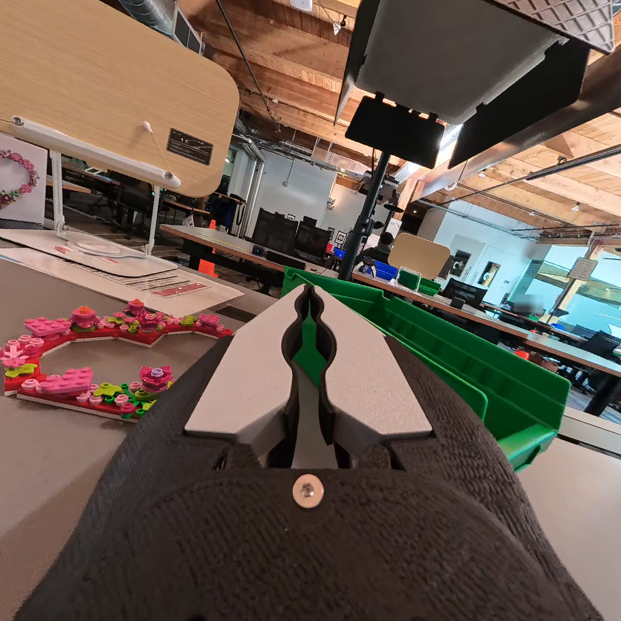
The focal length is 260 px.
Depth to the surface at (174,361), please.
a. 10.0 in b. 15.6 in
a. 10.0 in
How distant is the surface at (196,91) from the surface at (291,405)?
a. 23.2 in b. 6.0 in c. 11.8 in
a. 23.2 in
Is the surface at (483,10) in excess of 4 in from the lens?
a. No b. Yes
b. Yes
What's the 3D distance the surface at (483,10) to the surface at (9,614)?
a. 95.9 in b. 21.1 in c. 45.0 in d. 9.9 in
b. 21.1 in
What distance is the surface at (23,523) from the camera at?
a. 4.5 in b. 8.5 in
a. 4.5 in
